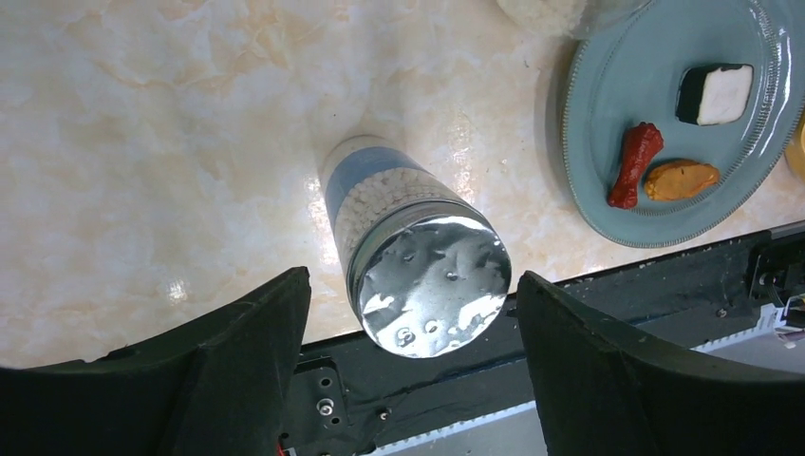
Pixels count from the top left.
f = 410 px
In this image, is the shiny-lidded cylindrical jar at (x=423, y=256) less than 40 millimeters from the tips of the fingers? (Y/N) Y
